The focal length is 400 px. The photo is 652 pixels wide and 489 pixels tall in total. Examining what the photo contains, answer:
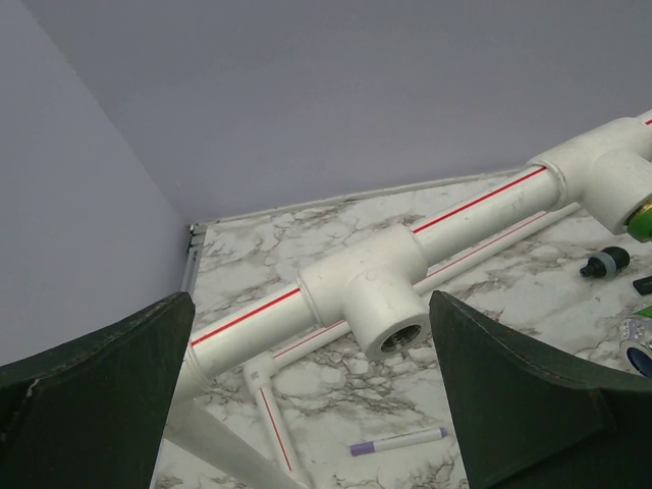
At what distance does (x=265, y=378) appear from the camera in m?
0.56

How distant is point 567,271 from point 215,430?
56.8 cm

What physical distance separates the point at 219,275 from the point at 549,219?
0.58 m

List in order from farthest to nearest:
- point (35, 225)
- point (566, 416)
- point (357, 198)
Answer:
point (357, 198)
point (35, 225)
point (566, 416)

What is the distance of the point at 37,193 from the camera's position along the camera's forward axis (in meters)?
0.49

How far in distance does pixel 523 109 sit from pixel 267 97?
42.9cm

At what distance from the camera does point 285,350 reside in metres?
0.58

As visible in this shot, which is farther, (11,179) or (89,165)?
(89,165)

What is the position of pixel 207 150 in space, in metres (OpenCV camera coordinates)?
(-0.219, -0.178, 0.717)

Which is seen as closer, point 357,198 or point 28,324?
point 28,324

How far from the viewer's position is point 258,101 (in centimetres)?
64.5

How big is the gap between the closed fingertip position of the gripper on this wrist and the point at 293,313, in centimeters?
4.8

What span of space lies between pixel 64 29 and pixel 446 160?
63.9 cm

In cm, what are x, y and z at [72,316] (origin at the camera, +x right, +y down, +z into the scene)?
(-33.5, 8.7, 51.7)

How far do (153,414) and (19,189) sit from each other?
0.48m

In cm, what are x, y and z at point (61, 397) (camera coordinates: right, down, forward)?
(-5.2, 2.9, 7.7)

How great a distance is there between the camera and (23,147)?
0.48m

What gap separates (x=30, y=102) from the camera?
49.8 cm

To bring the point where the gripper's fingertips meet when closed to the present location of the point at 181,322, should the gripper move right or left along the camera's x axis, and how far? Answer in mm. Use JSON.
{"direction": "left", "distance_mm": 44}

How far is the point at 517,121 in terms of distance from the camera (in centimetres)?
69.0

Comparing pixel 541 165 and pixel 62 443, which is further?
pixel 541 165

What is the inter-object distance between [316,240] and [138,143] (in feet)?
1.18

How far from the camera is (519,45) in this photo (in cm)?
58.5

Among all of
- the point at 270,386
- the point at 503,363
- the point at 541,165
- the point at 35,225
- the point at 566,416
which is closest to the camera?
the point at 566,416

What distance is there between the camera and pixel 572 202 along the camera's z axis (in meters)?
0.22

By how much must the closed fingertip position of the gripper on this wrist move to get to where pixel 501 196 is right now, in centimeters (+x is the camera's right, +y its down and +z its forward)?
(9.9, -4.7, 6.4)

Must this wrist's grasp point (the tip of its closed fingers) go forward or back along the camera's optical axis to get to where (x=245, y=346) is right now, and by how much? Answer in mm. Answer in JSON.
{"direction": "forward", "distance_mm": 44}
